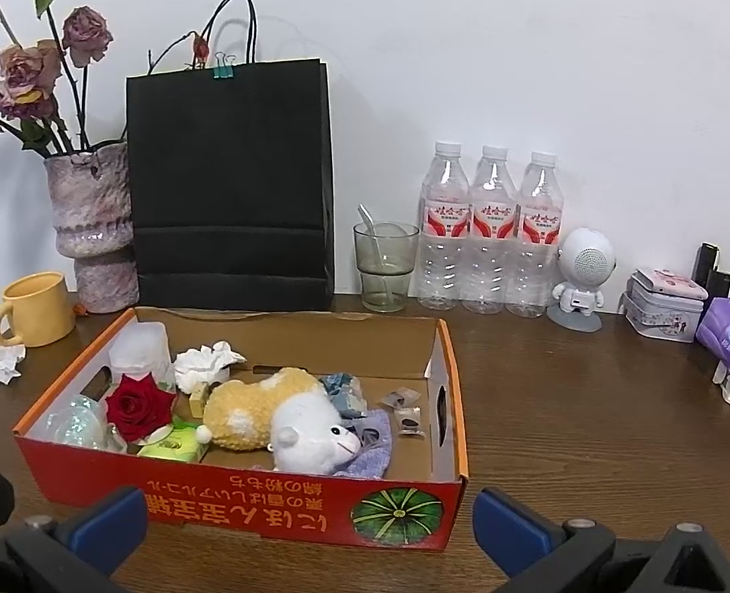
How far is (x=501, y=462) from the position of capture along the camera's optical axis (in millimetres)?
403

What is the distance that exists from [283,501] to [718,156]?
0.767 metres

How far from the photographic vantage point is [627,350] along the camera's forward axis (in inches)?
23.96

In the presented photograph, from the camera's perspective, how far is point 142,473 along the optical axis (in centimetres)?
29.5

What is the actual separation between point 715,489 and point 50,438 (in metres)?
0.584

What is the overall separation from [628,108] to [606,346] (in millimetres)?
338

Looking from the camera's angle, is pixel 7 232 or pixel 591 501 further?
pixel 7 232

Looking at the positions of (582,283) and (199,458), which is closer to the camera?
(199,458)

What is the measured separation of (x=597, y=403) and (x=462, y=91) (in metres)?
0.424

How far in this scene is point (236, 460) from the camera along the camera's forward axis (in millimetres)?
386

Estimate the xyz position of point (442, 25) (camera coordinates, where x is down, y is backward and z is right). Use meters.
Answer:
(-0.363, -0.590, 0.109)

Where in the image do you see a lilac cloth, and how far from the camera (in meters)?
(372, 460), 0.368 meters

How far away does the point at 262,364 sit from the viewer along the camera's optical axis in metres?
0.518

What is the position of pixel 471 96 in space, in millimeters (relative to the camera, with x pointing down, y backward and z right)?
(-272, -626, 146)

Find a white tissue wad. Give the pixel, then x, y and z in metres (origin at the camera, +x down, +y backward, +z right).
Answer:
[207,362], at (0.064, -0.476, -0.156)

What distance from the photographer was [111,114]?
0.658 metres

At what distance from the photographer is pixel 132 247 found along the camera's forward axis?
26.42 inches

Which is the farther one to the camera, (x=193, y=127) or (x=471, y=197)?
(x=471, y=197)

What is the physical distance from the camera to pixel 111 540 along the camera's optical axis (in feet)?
0.304
